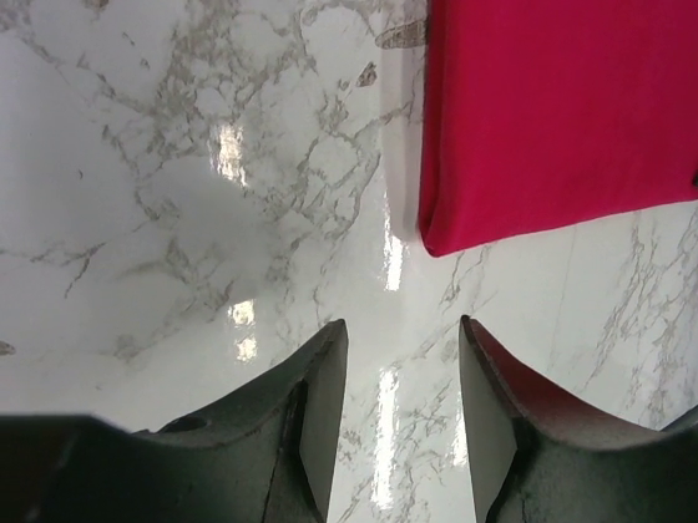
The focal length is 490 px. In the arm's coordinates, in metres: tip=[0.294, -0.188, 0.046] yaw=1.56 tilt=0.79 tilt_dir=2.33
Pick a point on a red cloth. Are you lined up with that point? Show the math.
Red cloth: pixel (586, 89)
Going straight down, the gripper lands at: (340, 293)
Offset right in the picture ~ 0.107 m
Offset up in the picture ~ 0.069 m
Picture right, in the arm's axes = (cos(yaw), sin(yaw)) = (cos(1.56), sin(1.56)) = (0.011, 1.000)
Picture up, in the arm's axes = (-sin(yaw), cos(yaw)) = (-1.000, 0.011)
Move = offset right * picture right + offset up * picture up = 0.107 * (0.011, 1.000) + 0.069 * (-1.000, 0.011) = (-0.068, 0.108) m
Goal = tip + move = (0.294, -0.188) + (-0.068, 0.108) = (0.226, -0.080) m
Distance to move = sqrt((-0.068)**2 + 0.108**2) = 0.128 m
Lined up (within 0.02 m)? 0.128 >= 0.02, so no
